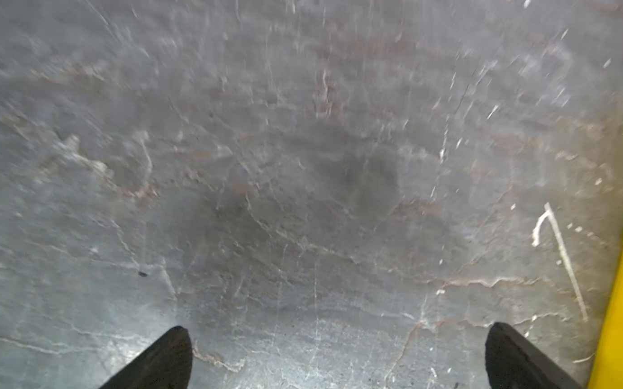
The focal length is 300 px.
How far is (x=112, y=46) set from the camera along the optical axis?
0.140m

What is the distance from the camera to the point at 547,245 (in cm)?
17.1

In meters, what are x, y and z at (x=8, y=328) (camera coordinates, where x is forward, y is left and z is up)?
(0.129, 0.114, -0.047)

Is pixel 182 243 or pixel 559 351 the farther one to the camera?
pixel 559 351

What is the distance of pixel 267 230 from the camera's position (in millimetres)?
146

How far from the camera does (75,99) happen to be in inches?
5.38

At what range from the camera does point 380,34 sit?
0.161 m

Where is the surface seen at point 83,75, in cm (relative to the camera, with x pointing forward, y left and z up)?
(13.8, 9.7, 4.8)

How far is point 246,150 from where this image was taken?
14.7cm

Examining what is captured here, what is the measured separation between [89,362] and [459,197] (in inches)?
7.21

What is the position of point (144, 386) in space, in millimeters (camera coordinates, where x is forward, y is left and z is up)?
(82, 41, -44)

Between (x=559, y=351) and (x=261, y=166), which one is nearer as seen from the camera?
(x=261, y=166)

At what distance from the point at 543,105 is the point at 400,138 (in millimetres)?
104

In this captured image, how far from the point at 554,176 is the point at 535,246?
0.044 metres

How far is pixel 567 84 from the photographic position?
0.181 m

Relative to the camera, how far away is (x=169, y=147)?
0.141 m

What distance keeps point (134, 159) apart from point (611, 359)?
0.882 ft

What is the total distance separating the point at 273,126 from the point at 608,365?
0.225m

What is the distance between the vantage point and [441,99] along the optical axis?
0.542 ft

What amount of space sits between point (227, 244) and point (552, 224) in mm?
187
